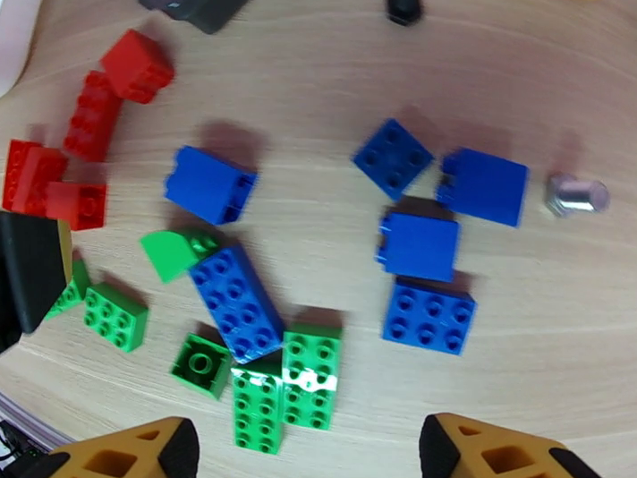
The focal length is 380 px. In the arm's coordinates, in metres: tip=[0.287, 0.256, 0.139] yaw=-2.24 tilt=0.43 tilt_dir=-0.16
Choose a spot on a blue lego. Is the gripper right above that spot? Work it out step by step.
Blue lego: pixel (206, 184)
Spot straight below the gripper: (356, 310)
Offset right in the picture ≈ -0.076 m
Offset up in the picture ≈ 0.072 m
Picture right, in the arm's axes = (cos(yaw), sin(yaw)) = (cos(-2.24), sin(-2.24)) = (-0.620, -0.784)
Picture up, in the arm's axes = (-sin(yaw), cos(yaw)) = (0.784, -0.620)
Move = offset right × picture right + offset up × picture up = -0.076 × (-0.620, -0.784) + 0.072 × (0.784, -0.620) = (0.104, 0.015) m
Target = tip + move = (0.287, 0.256) + (0.104, 0.015) = (0.391, 0.271) m
Length of the move = √(0.104² + 0.015²) = 0.105 m
Lined up (within 0.02 m)? 0.105 ≥ 0.02, so no
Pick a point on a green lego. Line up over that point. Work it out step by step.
Green lego: pixel (118, 319)
Spot straight below the gripper: (356, 310)
Offset right in the picture ≈ -0.160 m
Offset up in the picture ≈ -0.013 m
Picture right, in the arm's axes = (cos(yaw), sin(yaw)) = (cos(-2.24), sin(-2.24)) = (-0.620, -0.784)
Picture up, in the arm's axes = (-sin(yaw), cos(yaw)) = (0.784, -0.620)
Move = offset right × picture right + offset up × picture up = -0.160 × (-0.620, -0.784) + (-0.013) × (0.784, -0.620) = (0.089, 0.134) m
Target = tip + move = (0.287, 0.256) + (0.089, 0.134) = (0.376, 0.390) m
Length of the move = √(0.089² + 0.134²) = 0.161 m
Lined up before moving (within 0.02 m)? 0.161 ≥ 0.02, so no
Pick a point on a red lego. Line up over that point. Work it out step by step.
Red lego: pixel (139, 69)
Spot straight below the gripper: (356, 310)
Offset right in the picture ≈ -0.126 m
Offset up in the picture ≈ 0.149 m
Picture right, in the arm's axes = (cos(yaw), sin(yaw)) = (cos(-2.24), sin(-2.24)) = (-0.620, -0.784)
Picture up, in the arm's axes = (-sin(yaw), cos(yaw)) = (0.784, -0.620)
Move = offset right × picture right + offset up × picture up = -0.126 × (-0.620, -0.784) + 0.149 × (0.784, -0.620) = (0.195, 0.006) m
Target = tip + move = (0.287, 0.256) + (0.195, 0.006) = (0.482, 0.262) m
Length of the move = √(0.195² + 0.006²) = 0.195 m
Lined up before moving (within 0.02 m)? 0.195 ≥ 0.02, so no
